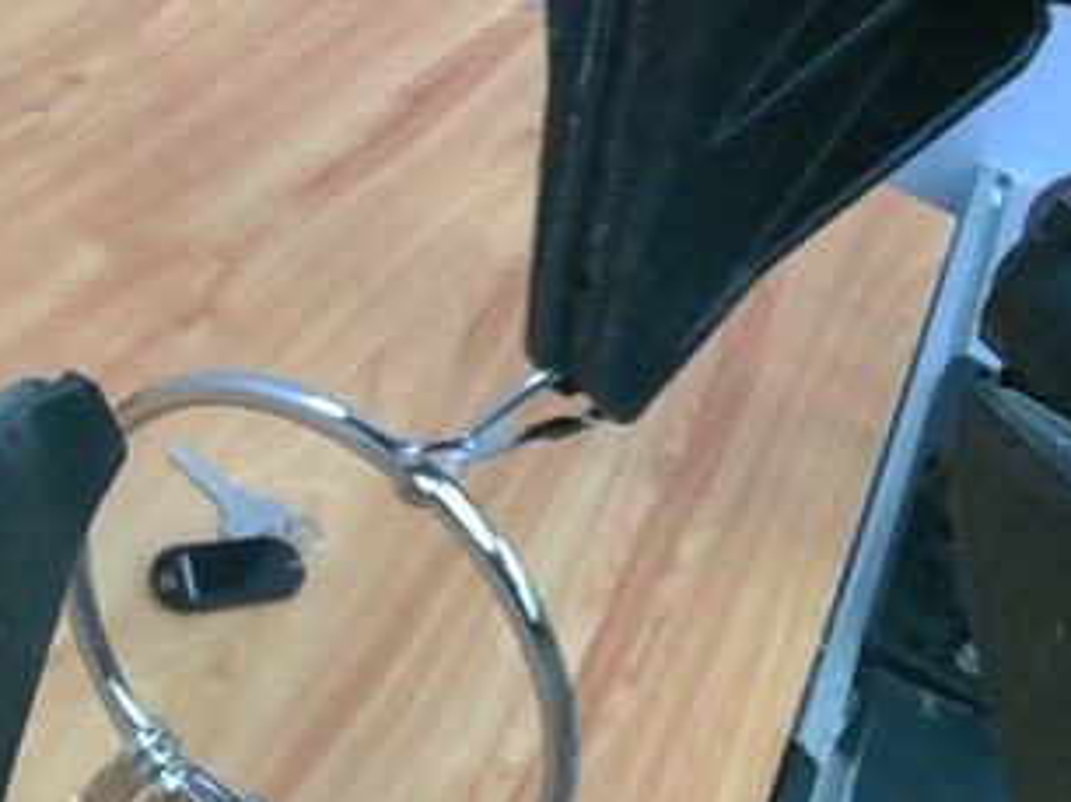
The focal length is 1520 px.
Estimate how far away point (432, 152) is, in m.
0.683
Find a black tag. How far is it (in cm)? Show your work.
Pixel: (215, 576)
Edges: (151, 581), (301, 568)
Size in the image = sqrt((301 - 151)**2 + (581 - 568)**2) = 151 px
Real size ~ 4.5 cm
Distance from the camera = focal length * real size / size in the image = 1520 * 4.5 / 151 = 45.3 cm
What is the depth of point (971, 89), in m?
0.203
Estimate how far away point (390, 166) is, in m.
0.665
